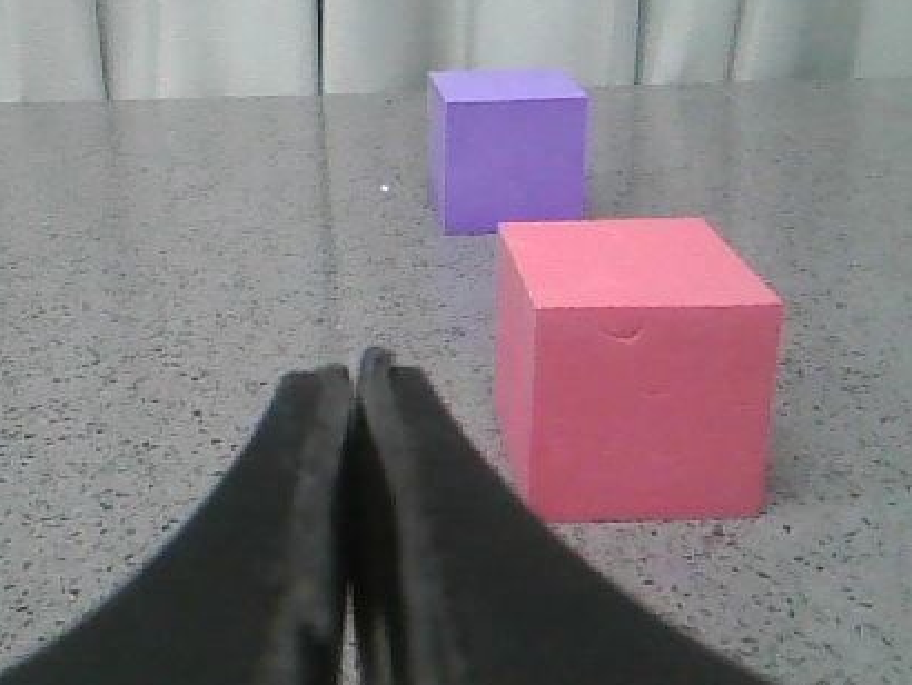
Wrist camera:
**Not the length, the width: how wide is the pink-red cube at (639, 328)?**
7.4 cm

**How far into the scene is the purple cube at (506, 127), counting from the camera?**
45.7 cm

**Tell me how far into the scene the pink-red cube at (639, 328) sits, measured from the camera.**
25.7 cm

